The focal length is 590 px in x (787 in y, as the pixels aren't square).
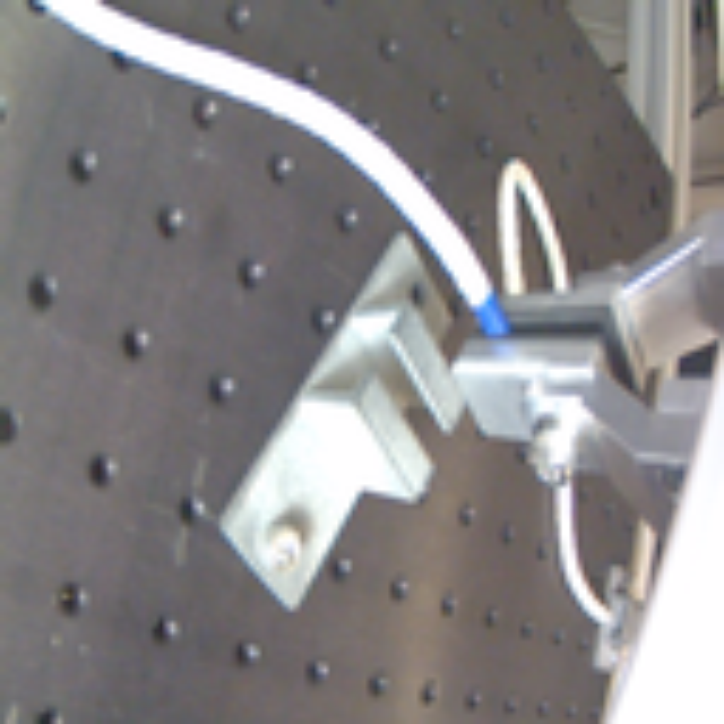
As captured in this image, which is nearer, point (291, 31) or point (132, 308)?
point (132, 308)

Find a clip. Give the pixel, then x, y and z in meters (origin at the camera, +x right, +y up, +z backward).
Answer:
(342, 438), at (-0.004, -0.016, -0.157)

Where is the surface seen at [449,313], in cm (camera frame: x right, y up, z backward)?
(3.1, 1.2, -19.7)

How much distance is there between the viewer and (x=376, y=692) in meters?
0.180

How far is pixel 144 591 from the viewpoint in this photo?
13.7 centimetres

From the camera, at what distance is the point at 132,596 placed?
0.135 meters

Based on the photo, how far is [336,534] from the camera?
0.168 meters

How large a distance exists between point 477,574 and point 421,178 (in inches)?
4.24

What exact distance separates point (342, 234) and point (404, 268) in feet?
0.074

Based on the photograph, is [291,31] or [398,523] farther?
[398,523]

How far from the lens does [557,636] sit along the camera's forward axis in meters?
0.242

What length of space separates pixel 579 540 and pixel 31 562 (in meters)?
0.218

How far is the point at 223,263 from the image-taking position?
152 millimetres

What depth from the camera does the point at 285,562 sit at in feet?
0.503

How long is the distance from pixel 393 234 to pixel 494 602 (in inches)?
4.34

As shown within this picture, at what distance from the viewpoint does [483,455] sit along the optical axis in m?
0.210

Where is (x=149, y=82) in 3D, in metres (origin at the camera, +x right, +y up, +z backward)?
(-0.053, 0.053, -0.139)

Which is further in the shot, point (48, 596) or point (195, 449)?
point (195, 449)
